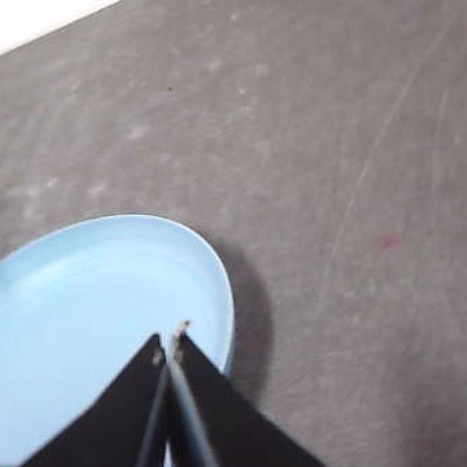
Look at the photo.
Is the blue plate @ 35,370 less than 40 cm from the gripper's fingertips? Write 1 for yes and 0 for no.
1
